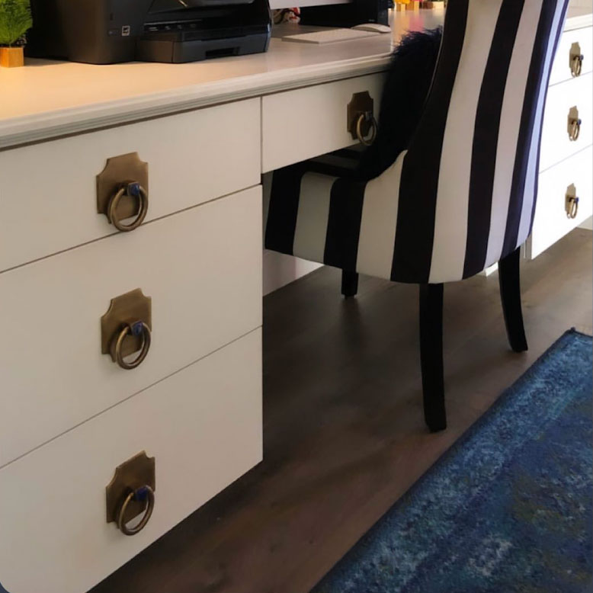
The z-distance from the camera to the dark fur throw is 10.2 feet.
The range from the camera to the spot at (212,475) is 9.6 feet.
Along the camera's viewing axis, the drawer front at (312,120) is 9.6 feet out.
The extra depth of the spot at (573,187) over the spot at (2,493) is 5.9 feet.
